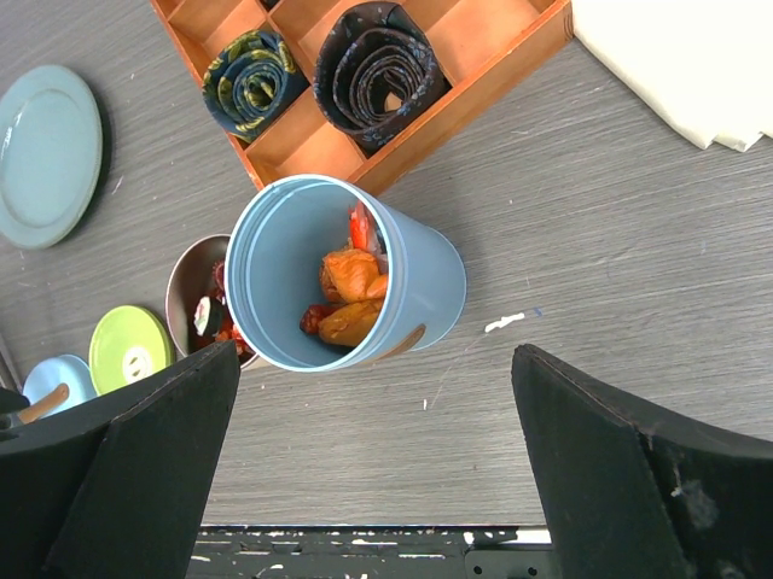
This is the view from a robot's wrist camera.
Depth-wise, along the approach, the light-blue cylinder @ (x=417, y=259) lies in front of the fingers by 10 centimetres.
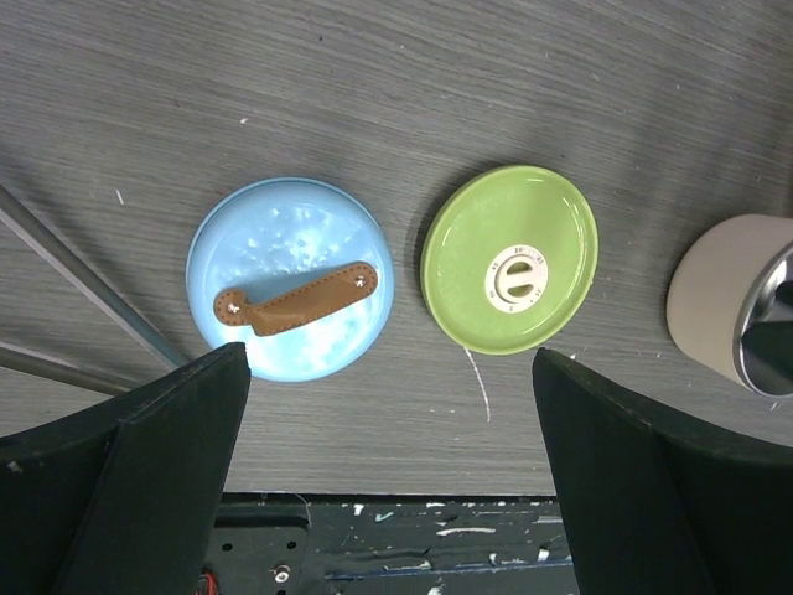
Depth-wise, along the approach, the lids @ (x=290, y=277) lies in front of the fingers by 8 centimetres.
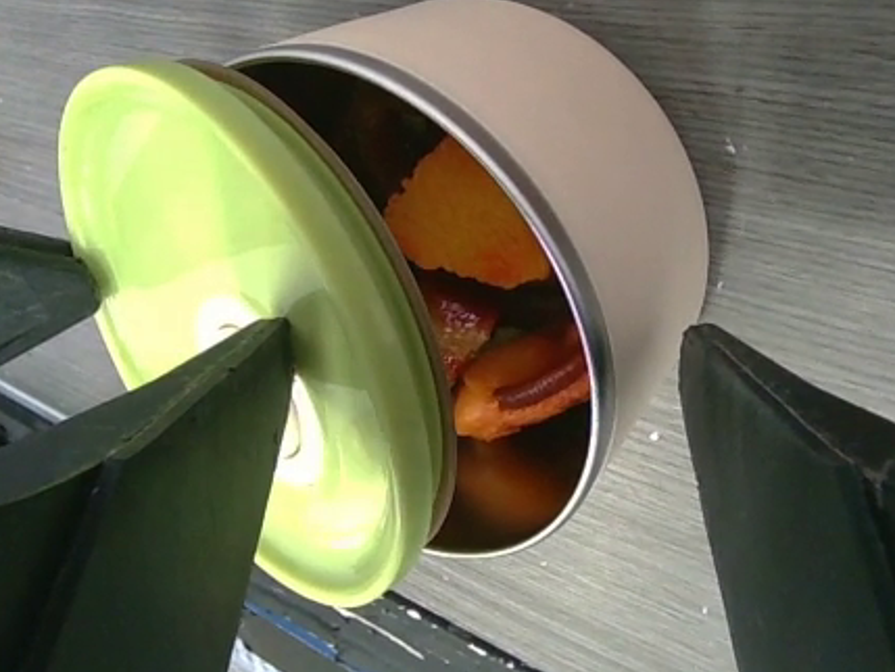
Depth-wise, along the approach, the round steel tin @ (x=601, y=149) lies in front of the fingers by 3 centimetres.
